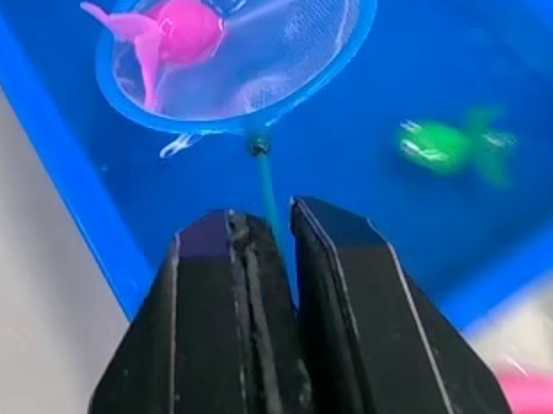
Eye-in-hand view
Tell me: point (495, 64) or point (109, 274), which is nearer the camera?
[1] point (495, 64)
[2] point (109, 274)
2
Am I right that point (223, 238) is closer to the camera than point (224, 87), or not?
[1] Yes
[2] No
1
How far off is point (310, 207) from whoever took this picture?
[1] 3 cm
[2] 4 cm
[3] 8 cm
[4] 6 cm
3
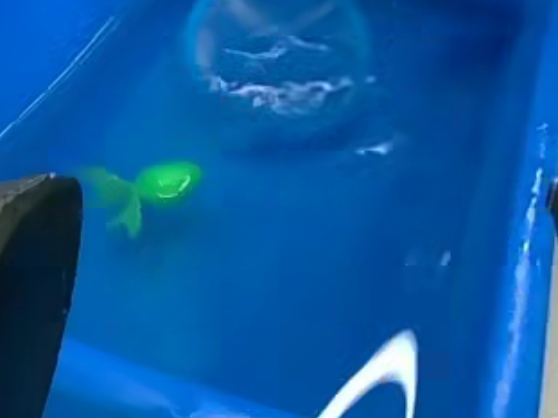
Tell me: point (341, 79) or point (148, 212), which is nearer the camera?
[1] point (148, 212)
[2] point (341, 79)
1
Am I right that point (69, 45) is closer to the camera than point (298, 221), or not?
[1] No
[2] Yes
1
How far off is point (365, 280) from whoever took this picture?
[1] 22 cm
[2] 81 cm
[3] 52 cm
[4] 34 cm
1
